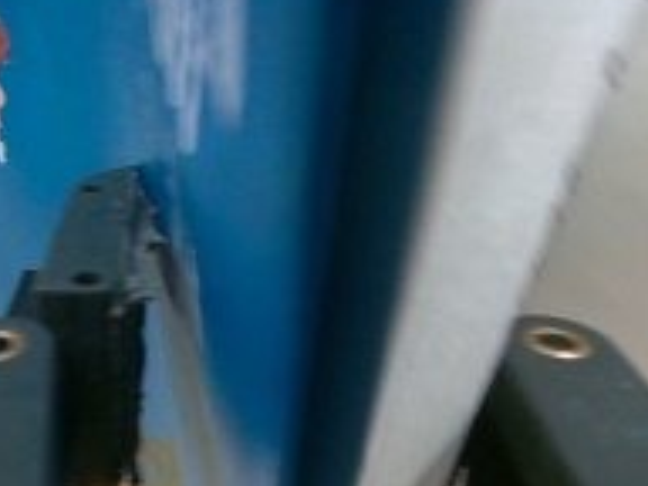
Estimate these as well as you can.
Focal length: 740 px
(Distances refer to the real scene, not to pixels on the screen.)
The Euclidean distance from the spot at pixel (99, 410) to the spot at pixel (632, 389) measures 53 millimetres.
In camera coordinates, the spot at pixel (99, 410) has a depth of 77 millimetres.
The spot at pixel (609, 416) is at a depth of 69 millimetres.
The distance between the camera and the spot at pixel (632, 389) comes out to 74 millimetres.
